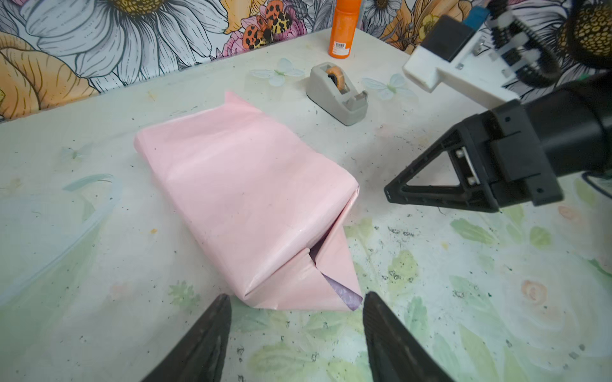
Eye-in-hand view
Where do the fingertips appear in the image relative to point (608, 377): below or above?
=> above
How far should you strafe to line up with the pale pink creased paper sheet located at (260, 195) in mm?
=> 32 mm left
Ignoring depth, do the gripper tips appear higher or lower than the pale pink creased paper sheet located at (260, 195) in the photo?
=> lower
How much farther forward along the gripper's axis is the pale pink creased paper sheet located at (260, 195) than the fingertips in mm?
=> 109 mm
